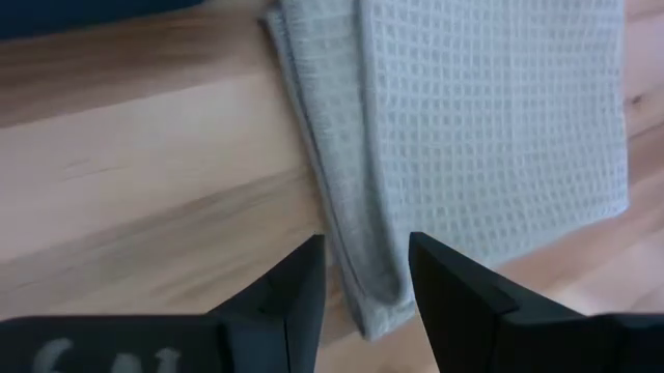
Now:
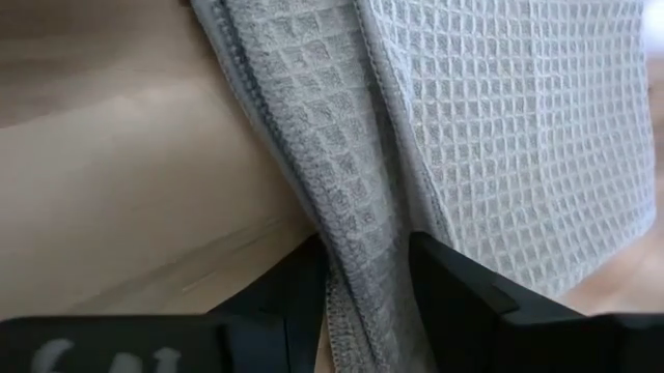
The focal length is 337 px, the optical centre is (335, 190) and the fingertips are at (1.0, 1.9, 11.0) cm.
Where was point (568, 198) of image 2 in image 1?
[537, 181]
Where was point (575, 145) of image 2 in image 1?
[548, 140]
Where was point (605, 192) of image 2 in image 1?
[573, 179]
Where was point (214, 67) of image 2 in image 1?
[274, 65]
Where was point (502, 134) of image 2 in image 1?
[481, 125]
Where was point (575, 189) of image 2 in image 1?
[545, 174]
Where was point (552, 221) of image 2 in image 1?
[520, 197]
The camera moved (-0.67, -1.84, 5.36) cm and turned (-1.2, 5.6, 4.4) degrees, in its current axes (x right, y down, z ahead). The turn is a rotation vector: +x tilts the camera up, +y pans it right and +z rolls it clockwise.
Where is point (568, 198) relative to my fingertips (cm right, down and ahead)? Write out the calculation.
Match in image 1: (537, 181)
Lens distortion: small
With the camera's turn undone = (537, 181) rotated by (1.2, -5.6, -4.4) degrees = (493, 161)
Shift in x = 493 − 568 = -75 px
Pixels from centre = 493 − 335 = 158 px
Depth = (focal length × move right − pixels from centre × move ahead) / shift = (337 × (-0.67) − 158 × 5.36) / (-75) = (-225.79 − 846.88) / (-75) = -1072.67 / (-75) = 14.3 cm
Right of the camera = (x − centre x) × depth / focal length = (568 − 335) × 14.3 / 337 = 9.9 cm
Down from the camera = (y − centre y) × depth / focal length = (198 − 190) × 14.3 / 337 = 0.3 cm
From the fingertips = (right, down, depth) − fingertips = (9.9, 0.3, 14.3) − (1.0, 1.9, 11.0) = (8.9, -1.6, 3.3) cm
Would the fingertips close on that exact spot? no
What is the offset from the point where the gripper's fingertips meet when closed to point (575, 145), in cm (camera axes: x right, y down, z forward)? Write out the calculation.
Match in image 1: (548, 140)
Lens distortion: small
With the camera's turn undone = (548, 140) rotated by (1.2, -5.6, -4.4) degrees = (501, 121)
Shift in x = 501 − 575 = -74 px
Pixels from centre = 501 − 335 = 166 px
Depth = (focal length × move right − pixels from centre × move ahead) / shift = (337 × (-0.67) − 166 × 5.36) / (-74) = (-225.79 − 889.76) / (-74) = -1115.55 / (-74) = 15.1 cm
Right of the camera = (x − centre x) × depth / focal length = (575 − 335) × 15.1 / 337 = 10.8 cm
Down from the camera = (y − centre y) × depth / focal length = (145 − 190) × 15.1 / 337 = -2.0 cm
From the fingertips = (right, down, depth) − fingertips = (10.8, -2.0, 15.1) − (1.0, 1.9, 11.0) = (9.8, -3.9, 4.1) cm
Would the fingertips close on that exact spot? no
